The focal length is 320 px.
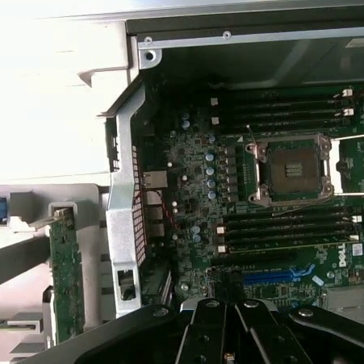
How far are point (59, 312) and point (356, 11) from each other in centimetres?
34.5

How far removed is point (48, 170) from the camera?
38.2 cm

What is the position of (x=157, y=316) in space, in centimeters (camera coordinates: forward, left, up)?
(9.9, 0.7, -4.2)

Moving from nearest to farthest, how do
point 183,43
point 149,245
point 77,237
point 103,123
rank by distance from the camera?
point 183,43
point 103,123
point 149,245
point 77,237

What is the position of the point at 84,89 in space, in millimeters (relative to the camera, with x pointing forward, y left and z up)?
(377, 112, 107)

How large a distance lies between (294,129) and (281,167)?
44 millimetres

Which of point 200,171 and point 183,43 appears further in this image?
point 200,171

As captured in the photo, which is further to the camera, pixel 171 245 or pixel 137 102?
pixel 171 245

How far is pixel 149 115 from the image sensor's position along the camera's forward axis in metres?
0.275

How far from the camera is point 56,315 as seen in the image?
0.300 metres

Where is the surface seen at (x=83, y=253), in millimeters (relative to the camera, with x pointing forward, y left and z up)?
(374, 113, -82)

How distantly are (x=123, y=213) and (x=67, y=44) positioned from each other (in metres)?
0.265

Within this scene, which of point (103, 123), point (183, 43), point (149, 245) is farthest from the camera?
point (149, 245)

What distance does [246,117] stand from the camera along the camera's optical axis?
0.342 meters

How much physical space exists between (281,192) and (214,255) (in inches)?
4.00

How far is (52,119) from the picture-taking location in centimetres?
38.0

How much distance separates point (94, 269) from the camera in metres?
0.374

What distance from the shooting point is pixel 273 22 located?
0.659ft

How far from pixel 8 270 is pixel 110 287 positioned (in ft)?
0.382

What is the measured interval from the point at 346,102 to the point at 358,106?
28 millimetres

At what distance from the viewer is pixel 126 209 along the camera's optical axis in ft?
0.670

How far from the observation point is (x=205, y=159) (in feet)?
1.145

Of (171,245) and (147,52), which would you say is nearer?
(147,52)
